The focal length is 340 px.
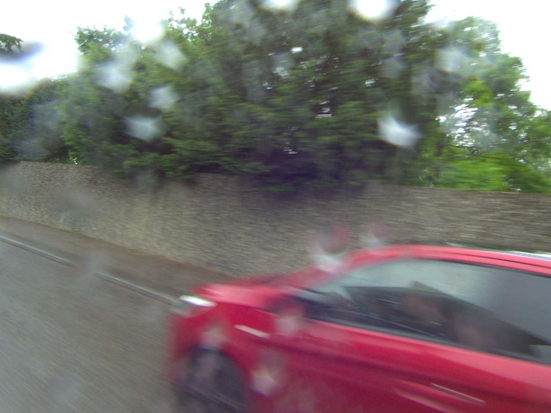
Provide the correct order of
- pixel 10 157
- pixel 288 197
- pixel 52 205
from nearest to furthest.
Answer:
pixel 288 197 < pixel 52 205 < pixel 10 157

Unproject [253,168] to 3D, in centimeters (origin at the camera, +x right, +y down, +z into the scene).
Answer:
(-39, -66, 615)

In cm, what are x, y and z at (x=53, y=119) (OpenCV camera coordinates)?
(-923, -348, 1479)

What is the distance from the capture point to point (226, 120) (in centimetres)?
563

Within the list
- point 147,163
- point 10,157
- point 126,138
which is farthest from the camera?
point 10,157

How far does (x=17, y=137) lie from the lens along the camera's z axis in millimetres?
14216

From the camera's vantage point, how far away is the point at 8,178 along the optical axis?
594 inches

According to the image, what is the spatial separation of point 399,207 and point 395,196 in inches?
7.5

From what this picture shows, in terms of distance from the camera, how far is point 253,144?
6132 mm

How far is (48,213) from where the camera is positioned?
12595 millimetres

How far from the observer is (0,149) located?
1470 centimetres

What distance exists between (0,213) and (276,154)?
46.7ft

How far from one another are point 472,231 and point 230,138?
13.7 feet

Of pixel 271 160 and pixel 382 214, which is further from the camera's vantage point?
pixel 271 160

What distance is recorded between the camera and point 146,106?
813 centimetres

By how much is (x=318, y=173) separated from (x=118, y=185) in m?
6.90

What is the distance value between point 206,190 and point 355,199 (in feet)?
12.7

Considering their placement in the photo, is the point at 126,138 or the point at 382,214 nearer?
the point at 382,214

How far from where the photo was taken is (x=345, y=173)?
6277mm

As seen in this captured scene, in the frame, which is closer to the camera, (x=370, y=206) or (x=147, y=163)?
(x=370, y=206)

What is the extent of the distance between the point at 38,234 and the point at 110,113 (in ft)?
14.9

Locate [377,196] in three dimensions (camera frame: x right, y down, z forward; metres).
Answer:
(1.84, -0.18, 5.97)

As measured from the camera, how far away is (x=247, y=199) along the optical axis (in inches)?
300
